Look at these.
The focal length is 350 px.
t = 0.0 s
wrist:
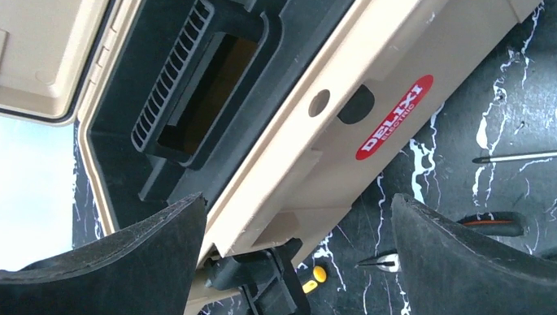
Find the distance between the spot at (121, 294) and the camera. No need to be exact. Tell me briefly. The depth is 81 mm.
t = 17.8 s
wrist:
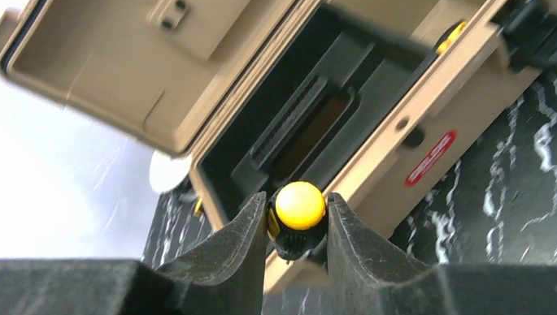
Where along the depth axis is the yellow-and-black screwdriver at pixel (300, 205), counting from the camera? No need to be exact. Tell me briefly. I'd estimate 120 mm.
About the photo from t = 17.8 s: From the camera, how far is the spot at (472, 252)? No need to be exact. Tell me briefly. The depth is 371 mm.
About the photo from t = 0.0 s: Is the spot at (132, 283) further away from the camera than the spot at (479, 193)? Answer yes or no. No
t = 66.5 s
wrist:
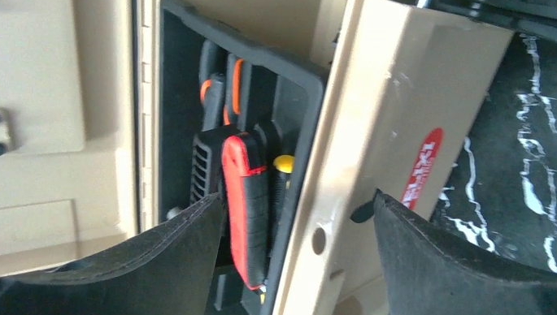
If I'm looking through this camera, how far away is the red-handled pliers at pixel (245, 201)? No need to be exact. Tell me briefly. It's about 218 mm away.
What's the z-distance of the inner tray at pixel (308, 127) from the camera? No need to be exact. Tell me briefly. Roughly 153 mm.
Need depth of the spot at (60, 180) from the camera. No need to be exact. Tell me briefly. 373 mm.
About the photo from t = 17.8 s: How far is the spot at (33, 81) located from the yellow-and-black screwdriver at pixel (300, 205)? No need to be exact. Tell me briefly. Around 410 mm.
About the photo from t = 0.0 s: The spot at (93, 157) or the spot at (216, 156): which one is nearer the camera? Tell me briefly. The nearer one is the spot at (216, 156).
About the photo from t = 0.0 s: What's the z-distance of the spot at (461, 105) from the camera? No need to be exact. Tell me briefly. Around 305 mm.
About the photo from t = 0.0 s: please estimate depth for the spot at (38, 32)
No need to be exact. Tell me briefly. 345 mm, roughly.
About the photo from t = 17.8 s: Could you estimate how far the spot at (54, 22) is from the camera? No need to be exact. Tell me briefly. About 391 mm.
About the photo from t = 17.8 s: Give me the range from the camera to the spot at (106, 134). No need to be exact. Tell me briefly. Estimated at 855 mm.
